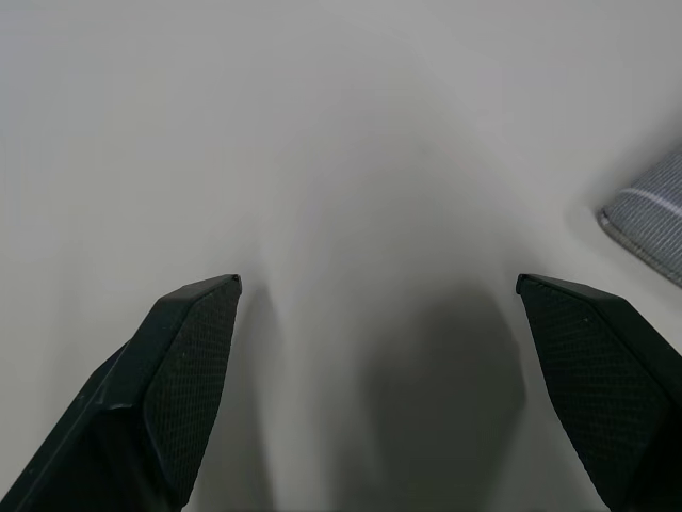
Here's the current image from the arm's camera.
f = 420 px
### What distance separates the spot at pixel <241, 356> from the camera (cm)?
The spot at pixel <241, 356> sits about 10.8 cm away.

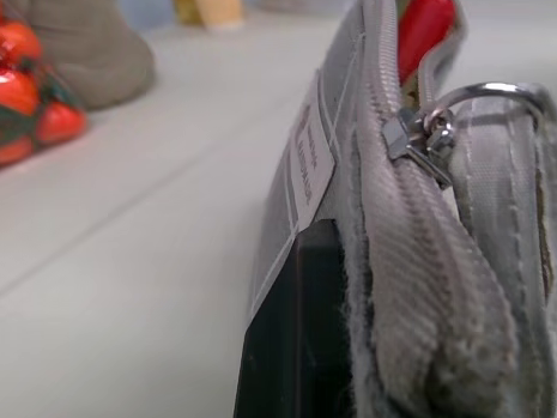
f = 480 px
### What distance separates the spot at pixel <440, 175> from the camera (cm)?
The spot at pixel <440, 175> sits about 6.7 cm away.

